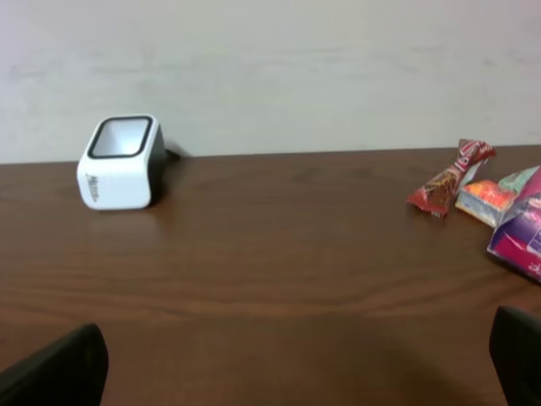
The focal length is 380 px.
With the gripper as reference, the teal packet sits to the right.
